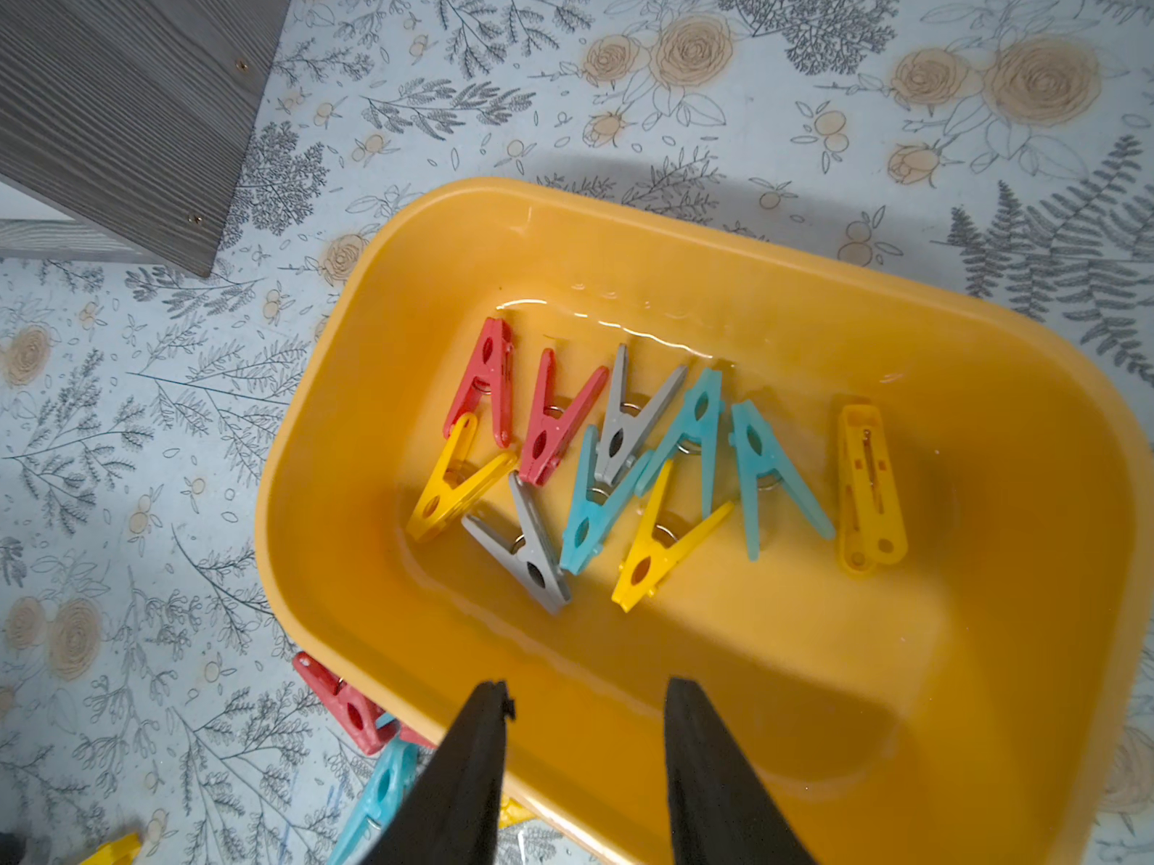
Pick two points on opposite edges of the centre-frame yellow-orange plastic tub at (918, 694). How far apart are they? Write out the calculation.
True size: about 24.9 cm
Edges: (274, 445), (1135, 666)
Apparent size = sqrt((1135 - 274)^2 + (666 - 445)^2) = 889 px
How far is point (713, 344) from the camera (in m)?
0.20
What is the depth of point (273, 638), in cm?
23.8
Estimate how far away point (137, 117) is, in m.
0.26
